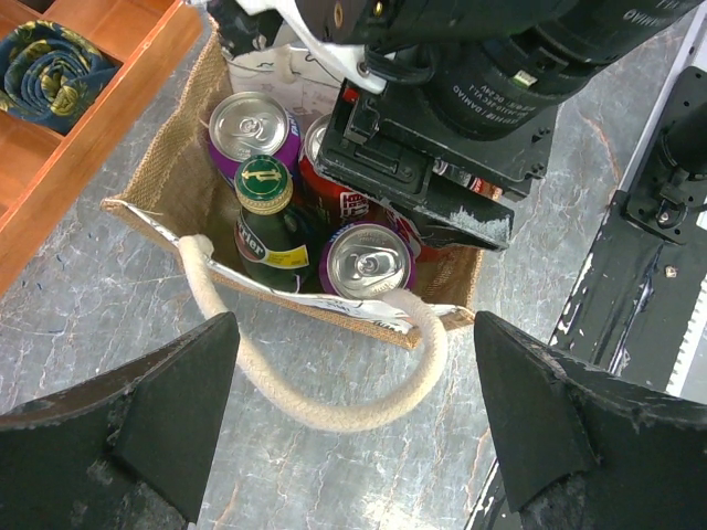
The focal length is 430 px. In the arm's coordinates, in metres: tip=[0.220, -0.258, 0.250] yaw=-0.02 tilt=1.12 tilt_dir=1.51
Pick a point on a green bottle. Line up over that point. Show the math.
Green bottle: at (276, 242)
Spot straight below the gripper: (338, 350)
Gap right in the image ≈ -0.040 m
Gap up in the image ≈ 0.060 m
Image right, in the arm's axes = (cos(yaw), sin(yaw)) = (cos(-0.02), sin(-0.02)) = (1.000, -0.020)
Image up, in the arm's axes = (-sin(yaw), cos(yaw)) = (0.020, 1.000)
Move = gap right · image right + gap up · image up = -0.040 · (1.000, -0.020) + 0.060 · (0.020, 1.000) = (-0.039, 0.061) m
Target = tip + move = (0.220, -0.258) + (-0.039, 0.061) = (0.181, -0.197) m
Distance to move = √((-0.039)² + 0.061²) = 0.072 m
Lined up to begin with (within 0.02 m)? 0.072 ≥ 0.02, so no
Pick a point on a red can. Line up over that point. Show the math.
Red can: at (339, 207)
Spot straight below the gripper: (338, 350)
Gap right in the image ≈ -0.001 m
Gap up in the image ≈ 0.093 m
Image right, in the arm's axes = (cos(yaw), sin(yaw)) = (cos(-0.02), sin(-0.02)) = (1.000, -0.020)
Image up, in the arm's axes = (-sin(yaw), cos(yaw)) = (0.020, 1.000)
Move = gap right · image right + gap up · image up = -0.001 · (1.000, -0.020) + 0.093 · (0.020, 1.000) = (0.001, 0.093) m
Target = tip + move = (0.220, -0.258) + (0.001, 0.093) = (0.221, -0.165) m
Distance to move = √(0.001² + 0.093²) = 0.093 m
Lined up to begin with (within 0.02 m)? 0.093 ≥ 0.02, so no
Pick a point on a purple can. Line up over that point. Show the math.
Purple can: at (249, 124)
Spot straight below the gripper: (338, 350)
Gap right in the image ≈ -0.063 m
Gap up in the image ≈ 0.145 m
Image right, in the arm's axes = (cos(yaw), sin(yaw)) = (cos(-0.02), sin(-0.02)) = (1.000, -0.020)
Image up, in the arm's axes = (-sin(yaw), cos(yaw)) = (0.020, 1.000)
Move = gap right · image right + gap up · image up = -0.063 · (1.000, -0.020) + 0.145 · (0.020, 1.000) = (-0.060, 0.146) m
Target = tip + move = (0.220, -0.258) + (-0.060, 0.146) = (0.160, -0.112) m
Distance to move = √((-0.060)² + 0.146²) = 0.158 m
Lined up to begin with (within 0.02 m)? 0.158 ≥ 0.02, so no
